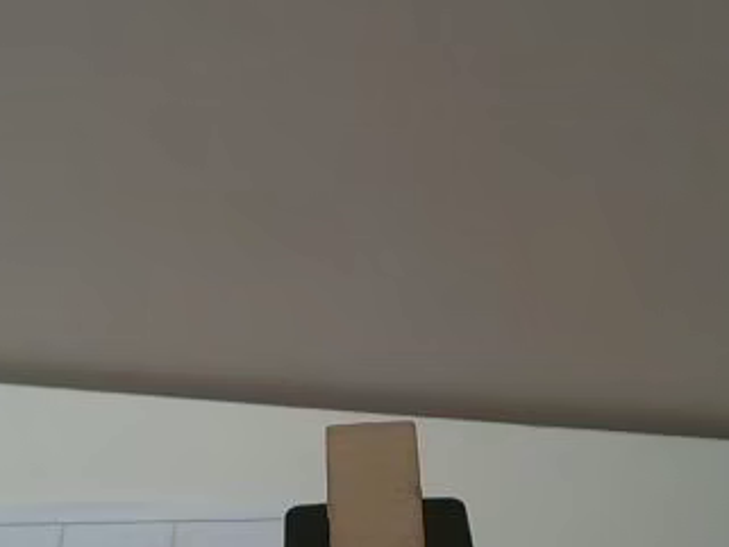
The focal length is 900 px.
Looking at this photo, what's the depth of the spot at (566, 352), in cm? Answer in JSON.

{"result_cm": 30.6}

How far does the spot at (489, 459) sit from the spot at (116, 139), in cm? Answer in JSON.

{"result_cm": 16.8}

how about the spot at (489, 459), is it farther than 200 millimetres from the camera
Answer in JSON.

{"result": true}

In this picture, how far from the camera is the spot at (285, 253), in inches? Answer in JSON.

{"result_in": 11.3}

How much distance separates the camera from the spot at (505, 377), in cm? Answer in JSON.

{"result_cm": 32.0}

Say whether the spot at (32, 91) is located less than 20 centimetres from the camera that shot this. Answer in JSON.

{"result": false}

